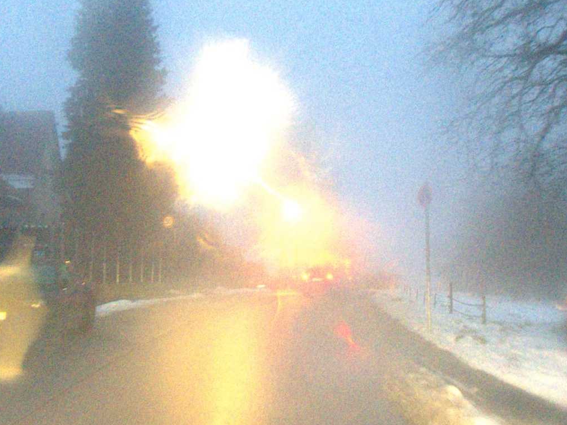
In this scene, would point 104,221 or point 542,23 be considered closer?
point 542,23

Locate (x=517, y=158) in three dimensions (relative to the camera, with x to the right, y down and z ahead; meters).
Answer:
(3.49, -0.76, 13.86)

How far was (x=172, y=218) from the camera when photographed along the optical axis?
146 feet

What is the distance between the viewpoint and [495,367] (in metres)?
11.3

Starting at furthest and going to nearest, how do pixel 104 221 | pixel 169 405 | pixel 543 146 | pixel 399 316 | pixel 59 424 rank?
pixel 104 221 > pixel 399 316 > pixel 543 146 > pixel 169 405 > pixel 59 424

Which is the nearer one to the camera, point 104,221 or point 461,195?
point 461,195

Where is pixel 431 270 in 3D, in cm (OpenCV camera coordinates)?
(274, 103, 1707)

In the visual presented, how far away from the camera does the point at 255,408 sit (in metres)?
8.97

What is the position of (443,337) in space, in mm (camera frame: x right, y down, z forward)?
(2695, 2021, 15460)

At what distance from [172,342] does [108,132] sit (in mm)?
28022

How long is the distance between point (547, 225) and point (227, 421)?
802 centimetres

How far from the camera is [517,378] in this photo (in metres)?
10.3

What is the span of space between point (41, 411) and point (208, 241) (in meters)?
56.1

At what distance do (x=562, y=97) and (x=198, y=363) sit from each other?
7514 millimetres

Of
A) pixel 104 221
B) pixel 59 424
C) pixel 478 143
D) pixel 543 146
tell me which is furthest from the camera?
pixel 104 221

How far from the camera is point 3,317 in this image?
51.4 feet

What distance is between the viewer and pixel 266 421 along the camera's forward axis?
322 inches

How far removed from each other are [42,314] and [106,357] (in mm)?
2895

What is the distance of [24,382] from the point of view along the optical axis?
34.8ft

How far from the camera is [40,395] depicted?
960 cm

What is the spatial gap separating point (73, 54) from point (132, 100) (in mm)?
3721

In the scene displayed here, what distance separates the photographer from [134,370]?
11.5 metres

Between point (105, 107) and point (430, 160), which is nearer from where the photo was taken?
point (430, 160)
